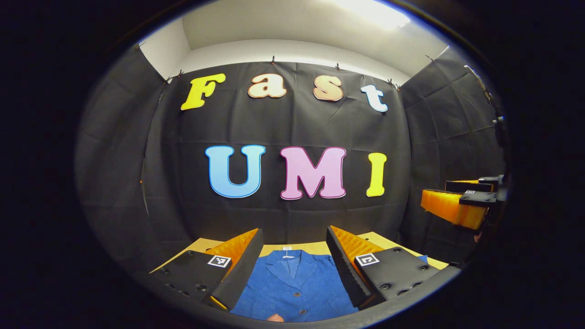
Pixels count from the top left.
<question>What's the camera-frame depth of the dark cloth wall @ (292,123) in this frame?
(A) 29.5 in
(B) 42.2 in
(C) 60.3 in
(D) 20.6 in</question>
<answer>(A) 29.5 in</answer>
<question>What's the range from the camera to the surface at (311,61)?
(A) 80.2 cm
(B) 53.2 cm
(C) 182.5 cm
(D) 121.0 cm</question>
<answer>(A) 80.2 cm</answer>
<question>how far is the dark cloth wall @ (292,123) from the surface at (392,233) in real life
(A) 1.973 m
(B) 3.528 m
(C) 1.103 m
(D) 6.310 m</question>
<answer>(C) 1.103 m</answer>
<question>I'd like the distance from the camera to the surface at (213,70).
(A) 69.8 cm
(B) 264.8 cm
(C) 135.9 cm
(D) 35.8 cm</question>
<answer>(A) 69.8 cm</answer>
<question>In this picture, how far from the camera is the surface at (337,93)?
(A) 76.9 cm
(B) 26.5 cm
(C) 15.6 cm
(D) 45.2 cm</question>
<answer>(A) 76.9 cm</answer>
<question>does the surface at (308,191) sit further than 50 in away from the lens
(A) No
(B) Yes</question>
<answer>(A) No</answer>
